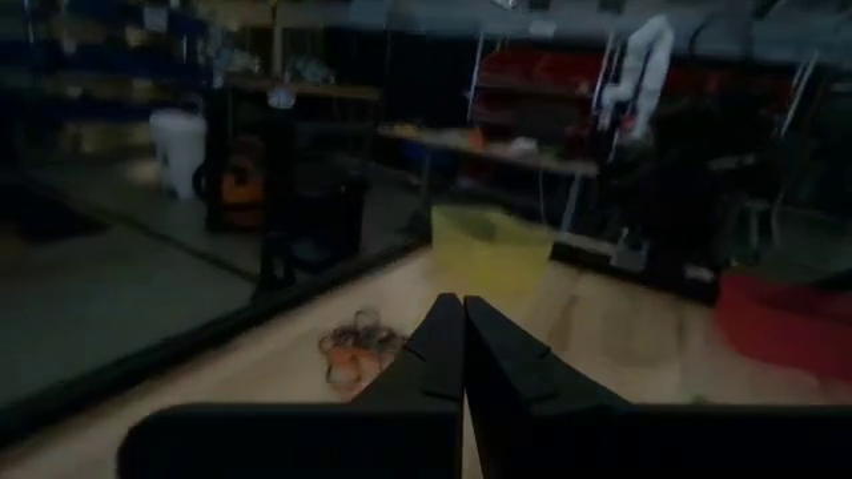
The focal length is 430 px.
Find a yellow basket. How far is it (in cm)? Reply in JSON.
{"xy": [493, 248], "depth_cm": 59.0}
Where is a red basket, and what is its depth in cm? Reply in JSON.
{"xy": [786, 323], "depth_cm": 48.3}
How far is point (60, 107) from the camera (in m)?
3.49
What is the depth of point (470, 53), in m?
3.52
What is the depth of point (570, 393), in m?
0.06
